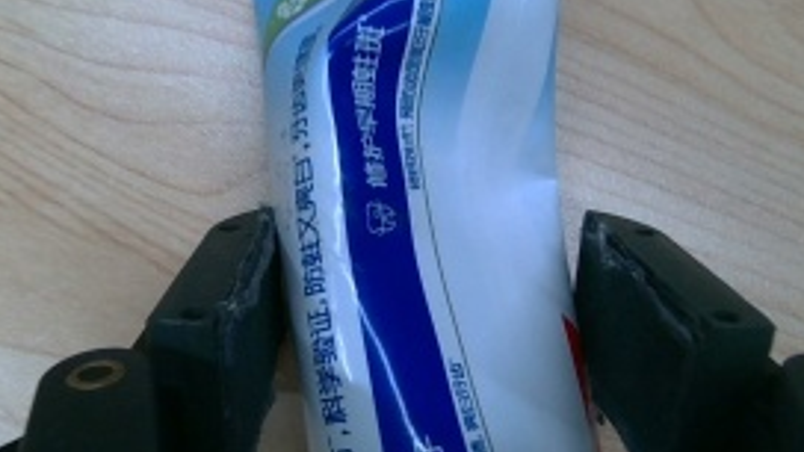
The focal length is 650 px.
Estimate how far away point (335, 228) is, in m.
0.089
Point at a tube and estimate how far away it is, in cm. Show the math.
Position in the image: (424, 252)
Opposite edges: (282, 258), (562, 237)
Apparent span = √((562 - 282)² + (258 - 237)²) = 281 px
Actual span ≈ 3.7 cm
Depth = focal length · actual span / apparent span = 650 · 3.7 / 281 = 8.6 cm
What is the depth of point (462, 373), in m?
0.087
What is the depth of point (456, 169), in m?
0.092
